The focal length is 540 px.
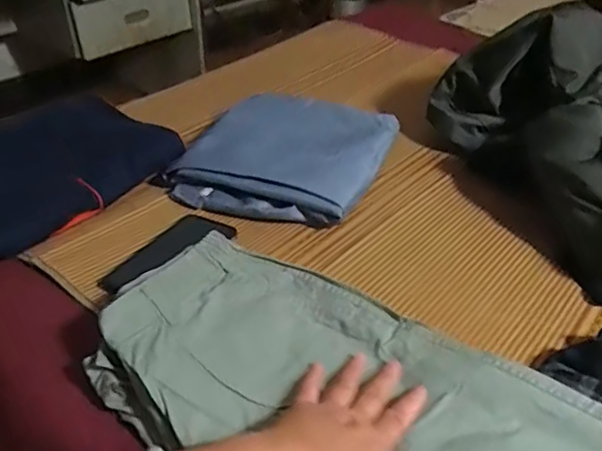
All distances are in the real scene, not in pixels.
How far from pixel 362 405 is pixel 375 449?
0.145 ft

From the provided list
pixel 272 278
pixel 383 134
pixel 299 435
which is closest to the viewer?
pixel 299 435

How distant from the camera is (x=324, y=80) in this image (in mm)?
1064

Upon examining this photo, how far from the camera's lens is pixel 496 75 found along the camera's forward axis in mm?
769

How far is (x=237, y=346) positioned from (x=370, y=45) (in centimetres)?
92.4

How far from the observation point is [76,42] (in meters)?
1.42

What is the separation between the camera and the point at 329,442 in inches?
15.94

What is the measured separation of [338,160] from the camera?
74.0cm

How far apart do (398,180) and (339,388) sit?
14.92 inches

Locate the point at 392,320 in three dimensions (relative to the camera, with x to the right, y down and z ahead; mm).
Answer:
(92, 95, 545)

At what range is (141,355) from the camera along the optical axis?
1.521 ft

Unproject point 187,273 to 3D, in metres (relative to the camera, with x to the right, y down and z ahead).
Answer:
(-0.116, 0.049, 0.556)

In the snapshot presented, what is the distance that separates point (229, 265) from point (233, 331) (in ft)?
0.27

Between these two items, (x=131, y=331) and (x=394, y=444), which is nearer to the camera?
(x=394, y=444)

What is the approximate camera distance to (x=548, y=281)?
62.7 cm

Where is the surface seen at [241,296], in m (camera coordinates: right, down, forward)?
(-0.062, 0.073, 0.560)

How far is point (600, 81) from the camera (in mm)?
725

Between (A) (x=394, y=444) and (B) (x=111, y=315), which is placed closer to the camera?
(A) (x=394, y=444)

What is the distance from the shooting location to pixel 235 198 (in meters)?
0.71

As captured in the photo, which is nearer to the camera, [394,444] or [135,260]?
[394,444]

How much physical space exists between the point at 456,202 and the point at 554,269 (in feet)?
0.53

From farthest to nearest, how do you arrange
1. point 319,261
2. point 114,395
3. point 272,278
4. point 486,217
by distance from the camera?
point 486,217, point 319,261, point 272,278, point 114,395

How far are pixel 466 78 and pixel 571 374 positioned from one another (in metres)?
0.47
